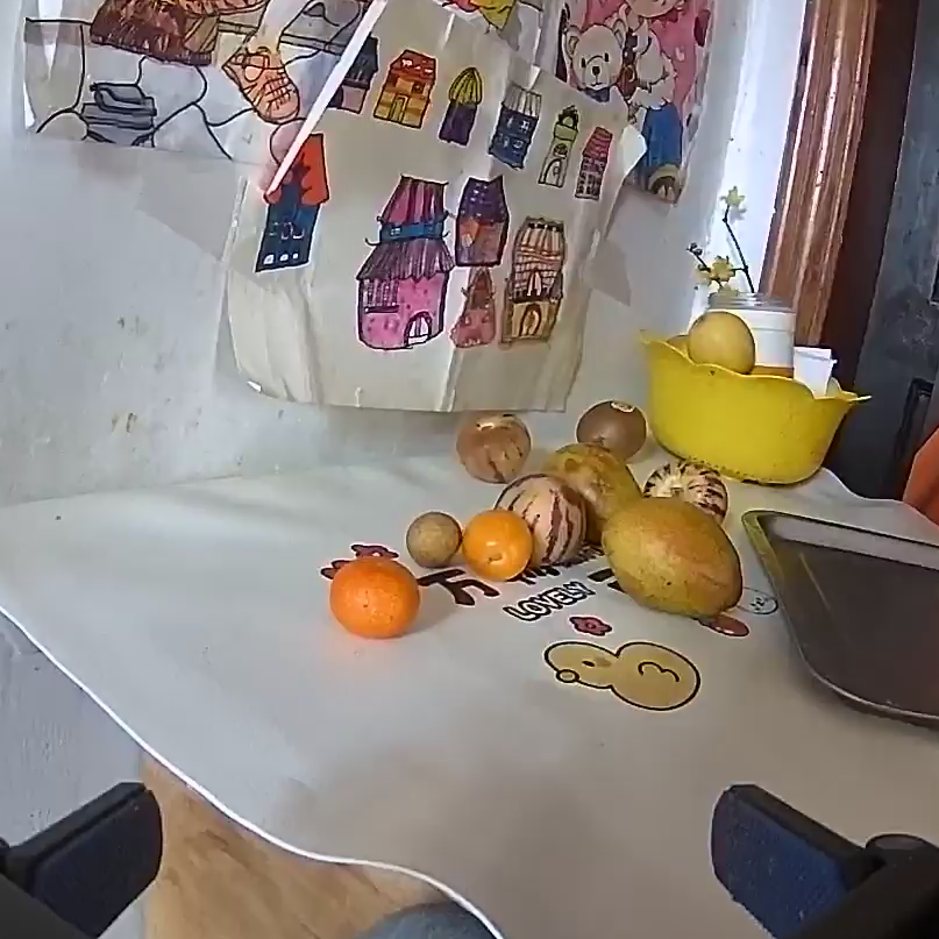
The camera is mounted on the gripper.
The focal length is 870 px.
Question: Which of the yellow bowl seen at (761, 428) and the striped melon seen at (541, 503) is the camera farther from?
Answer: yellow bowl

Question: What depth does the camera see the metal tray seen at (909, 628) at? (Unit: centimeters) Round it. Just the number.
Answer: 45

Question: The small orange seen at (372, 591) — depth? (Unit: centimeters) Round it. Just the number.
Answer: 32

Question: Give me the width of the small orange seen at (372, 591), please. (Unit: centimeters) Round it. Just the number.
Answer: 3

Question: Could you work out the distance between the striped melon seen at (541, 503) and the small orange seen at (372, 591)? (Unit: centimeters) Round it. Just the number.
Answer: 13

